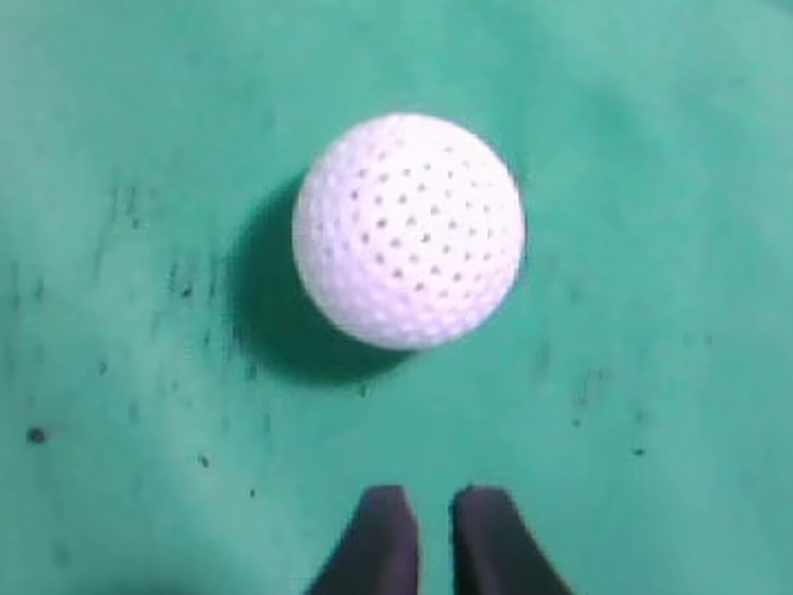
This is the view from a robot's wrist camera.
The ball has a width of 4.0 cm.
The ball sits 17.5 cm from the camera.
